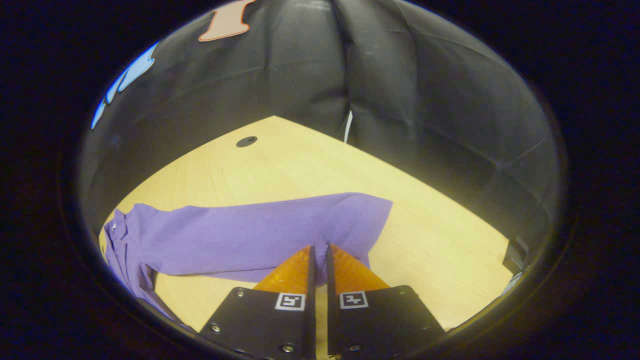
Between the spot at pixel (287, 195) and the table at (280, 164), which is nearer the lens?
spot at pixel (287, 195)
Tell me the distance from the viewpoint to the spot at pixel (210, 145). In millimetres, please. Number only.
385
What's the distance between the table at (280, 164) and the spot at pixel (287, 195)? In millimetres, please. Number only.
83
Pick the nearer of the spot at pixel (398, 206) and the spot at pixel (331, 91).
spot at pixel (398, 206)
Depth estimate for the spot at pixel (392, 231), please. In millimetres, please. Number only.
178
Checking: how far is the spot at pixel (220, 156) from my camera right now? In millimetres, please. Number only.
326
